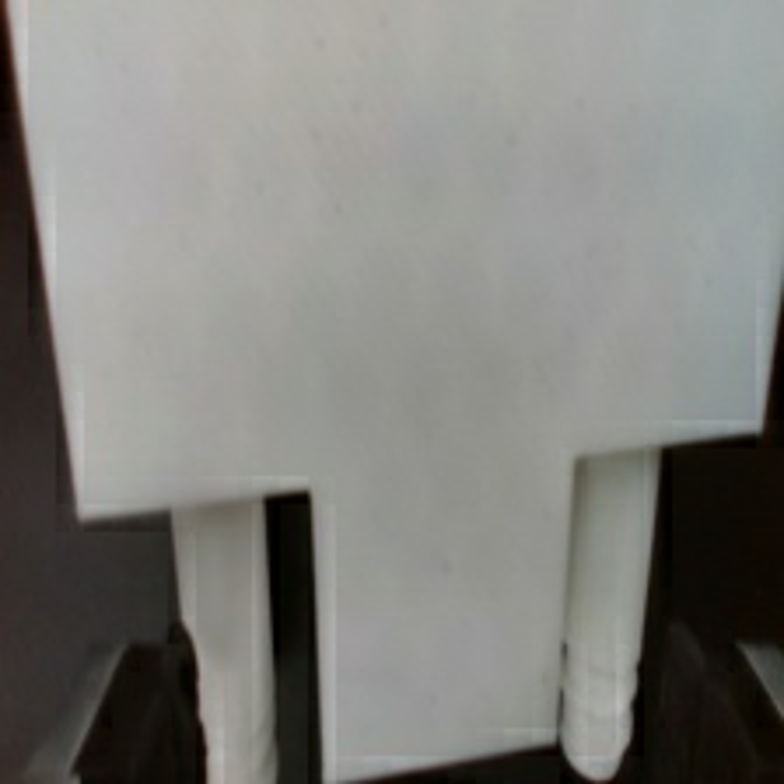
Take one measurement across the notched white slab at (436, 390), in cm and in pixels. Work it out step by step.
Real size ≈ 10.3 cm
Edge pixels: (64, 390), (757, 390)
Size in pixels = 757 − 64 = 693 px
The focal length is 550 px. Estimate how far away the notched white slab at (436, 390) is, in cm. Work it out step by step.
Depth = focal length × real size / size in pixels = 550 × 10.3 / 693 = 8.2 cm
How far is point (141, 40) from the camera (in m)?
0.066
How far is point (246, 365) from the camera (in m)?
0.076
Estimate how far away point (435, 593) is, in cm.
8.8
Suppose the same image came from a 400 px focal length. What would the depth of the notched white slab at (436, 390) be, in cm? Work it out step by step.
Depth = focal length × real size / size in pixels = 400 × 10.3 / 693 = 5.9 cm
